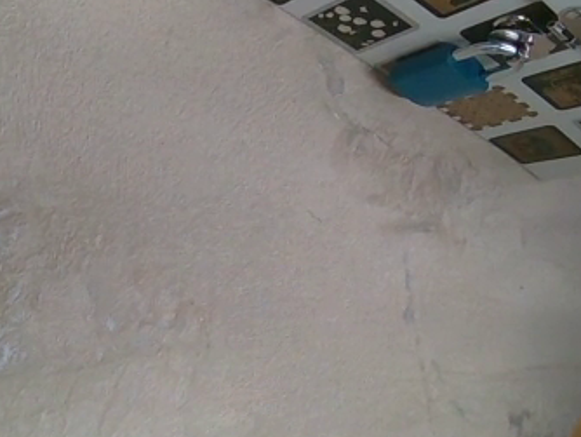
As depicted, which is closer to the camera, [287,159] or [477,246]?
[287,159]

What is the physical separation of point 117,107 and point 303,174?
0.069 metres

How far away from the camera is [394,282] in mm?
248

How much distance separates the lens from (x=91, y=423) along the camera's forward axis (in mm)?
162

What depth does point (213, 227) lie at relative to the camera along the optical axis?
0.639 feet

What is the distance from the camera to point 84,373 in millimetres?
162

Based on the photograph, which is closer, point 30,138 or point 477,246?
point 30,138

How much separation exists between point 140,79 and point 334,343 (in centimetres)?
10.5

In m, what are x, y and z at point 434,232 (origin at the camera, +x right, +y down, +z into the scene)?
(0.054, 0.005, 0.269)

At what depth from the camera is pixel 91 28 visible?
0.571ft

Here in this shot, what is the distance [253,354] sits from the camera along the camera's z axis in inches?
7.87

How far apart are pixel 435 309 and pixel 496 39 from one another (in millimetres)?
101

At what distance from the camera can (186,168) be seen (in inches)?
7.51

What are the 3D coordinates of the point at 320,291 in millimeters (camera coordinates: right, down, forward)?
(9, 24, 222)

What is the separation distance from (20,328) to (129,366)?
0.031 m

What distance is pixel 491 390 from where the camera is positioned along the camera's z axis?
11.12 inches

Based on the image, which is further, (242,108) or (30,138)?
(242,108)
